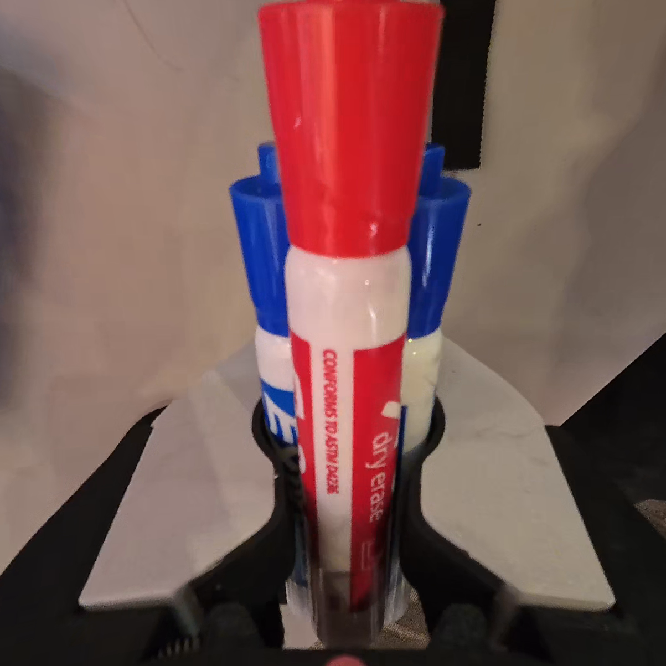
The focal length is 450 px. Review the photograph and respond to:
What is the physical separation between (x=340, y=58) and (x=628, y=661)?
0.07 m

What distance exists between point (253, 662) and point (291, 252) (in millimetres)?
49

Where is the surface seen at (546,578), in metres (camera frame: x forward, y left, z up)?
(0.059, -0.030, -0.035)

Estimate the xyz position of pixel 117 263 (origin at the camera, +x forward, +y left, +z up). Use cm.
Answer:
(22.7, 10.5, 3.2)

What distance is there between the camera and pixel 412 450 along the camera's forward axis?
8.6 centimetres

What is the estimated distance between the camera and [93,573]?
63 mm

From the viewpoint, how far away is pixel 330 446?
0.07m

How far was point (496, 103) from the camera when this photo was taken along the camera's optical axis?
0.20 metres

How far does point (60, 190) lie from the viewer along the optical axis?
0.699 ft

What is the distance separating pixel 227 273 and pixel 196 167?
0.05 m

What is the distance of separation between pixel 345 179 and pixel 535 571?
59mm

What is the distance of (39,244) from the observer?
0.22 meters

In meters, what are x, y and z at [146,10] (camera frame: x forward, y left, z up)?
(0.185, 0.070, 0.120)

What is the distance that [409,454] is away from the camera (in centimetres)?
8.6

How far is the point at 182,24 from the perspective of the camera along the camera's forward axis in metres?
0.19

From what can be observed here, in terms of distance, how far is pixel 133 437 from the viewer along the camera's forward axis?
0.09 m
